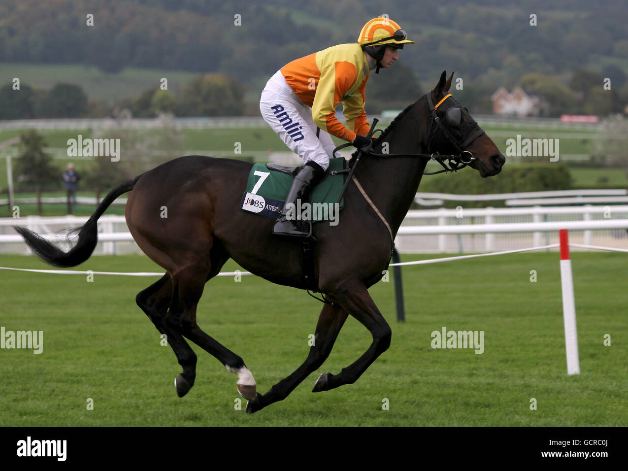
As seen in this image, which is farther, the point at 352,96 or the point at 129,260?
the point at 129,260

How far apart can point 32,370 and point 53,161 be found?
44192 mm

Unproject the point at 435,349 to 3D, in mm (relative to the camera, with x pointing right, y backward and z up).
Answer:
(1006, -6666, -946)

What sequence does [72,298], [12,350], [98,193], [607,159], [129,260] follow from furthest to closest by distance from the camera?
1. [607,159]
2. [98,193]
3. [129,260]
4. [72,298]
5. [12,350]

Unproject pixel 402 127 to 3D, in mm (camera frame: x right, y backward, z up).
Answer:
(510, -4646, 623)

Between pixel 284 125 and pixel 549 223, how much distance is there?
3080mm

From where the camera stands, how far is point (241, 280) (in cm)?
1236

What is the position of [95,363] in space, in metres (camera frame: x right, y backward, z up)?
(-1.68, -6.18, -0.99)

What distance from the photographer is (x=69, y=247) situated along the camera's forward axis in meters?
5.02

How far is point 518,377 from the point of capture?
5.59m

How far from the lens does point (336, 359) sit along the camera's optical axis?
6286 mm

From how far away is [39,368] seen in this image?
5976 millimetres

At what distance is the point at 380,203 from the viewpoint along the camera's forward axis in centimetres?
452

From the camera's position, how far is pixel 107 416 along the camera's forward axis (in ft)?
14.8

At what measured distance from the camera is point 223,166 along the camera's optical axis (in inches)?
185

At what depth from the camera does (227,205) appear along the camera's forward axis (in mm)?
4565

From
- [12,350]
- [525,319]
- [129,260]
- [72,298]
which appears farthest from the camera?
[129,260]

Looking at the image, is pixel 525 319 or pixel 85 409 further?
pixel 525 319

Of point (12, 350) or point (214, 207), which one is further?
point (12, 350)

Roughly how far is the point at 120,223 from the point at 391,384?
10.5 m

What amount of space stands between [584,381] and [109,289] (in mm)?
7503

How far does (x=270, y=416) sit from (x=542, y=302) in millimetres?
5578

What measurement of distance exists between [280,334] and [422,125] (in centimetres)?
340
